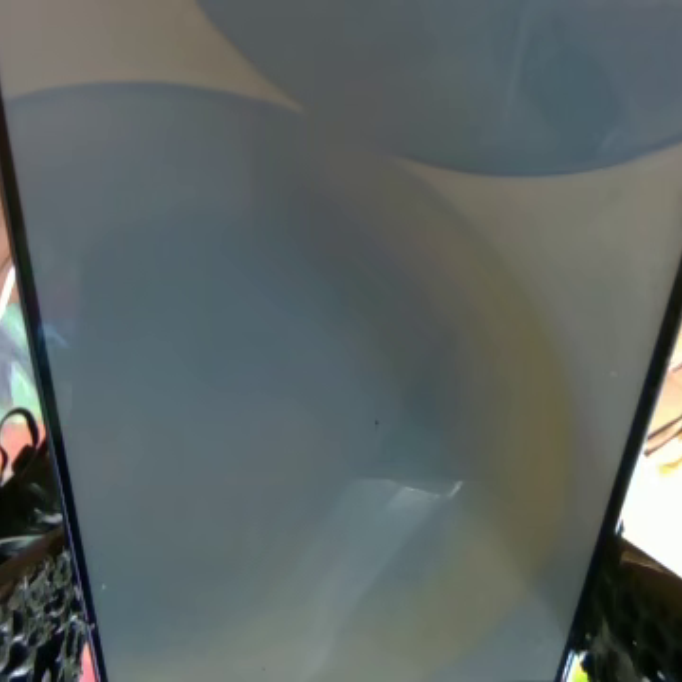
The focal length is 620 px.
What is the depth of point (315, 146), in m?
0.06
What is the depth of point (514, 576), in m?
0.08
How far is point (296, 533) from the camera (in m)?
0.08
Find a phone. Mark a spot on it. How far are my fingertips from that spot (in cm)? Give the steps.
Where the fingertips would meet: at (340, 560), depth ≈ 9.5 cm
Phone: at (358, 199), depth ≈ 6.6 cm
Ahead = object depth - fingertip depth = 6.6 - 9.5 = -2.9 cm
Right of the fingertips ≈ 0.2 cm
Down from the fingertips ≈ -4.9 cm
Distance = √(ahead² + right² + down²) = √((-2.9)² + 0.2² + (-4.9)²) = 5.7 cm
